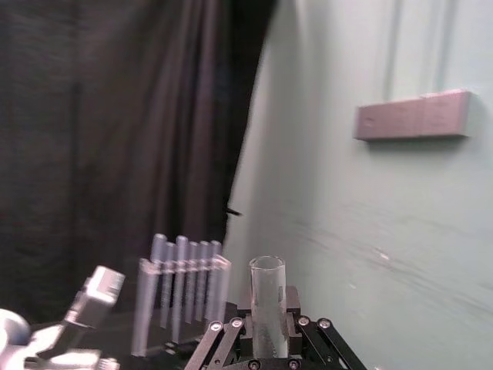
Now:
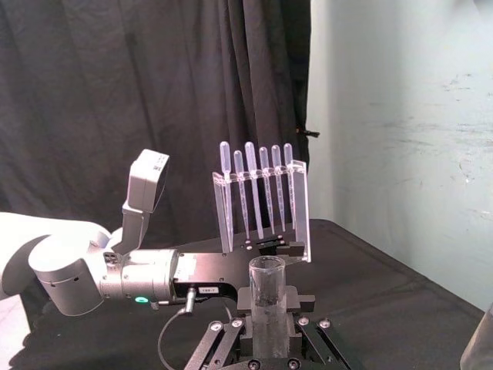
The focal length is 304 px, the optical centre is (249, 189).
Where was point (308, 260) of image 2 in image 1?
hidden
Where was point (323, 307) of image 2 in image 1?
out of view
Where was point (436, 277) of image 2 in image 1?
hidden
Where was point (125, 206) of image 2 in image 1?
[69, 318]
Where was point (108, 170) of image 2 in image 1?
out of view
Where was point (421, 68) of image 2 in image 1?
[329, 187]
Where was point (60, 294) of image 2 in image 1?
out of view
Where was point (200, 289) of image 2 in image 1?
out of view
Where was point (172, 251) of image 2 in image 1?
[96, 354]
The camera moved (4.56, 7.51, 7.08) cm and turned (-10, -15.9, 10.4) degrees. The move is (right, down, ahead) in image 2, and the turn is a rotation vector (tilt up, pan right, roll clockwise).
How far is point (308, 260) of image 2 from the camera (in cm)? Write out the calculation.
Same point in image 1: hidden, so can't triangulate
Estimated depth ≈ 58.9 cm
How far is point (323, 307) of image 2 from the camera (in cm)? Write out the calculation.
Same point in image 1: out of view, so can't triangulate
Estimated depth ≈ 44.8 cm
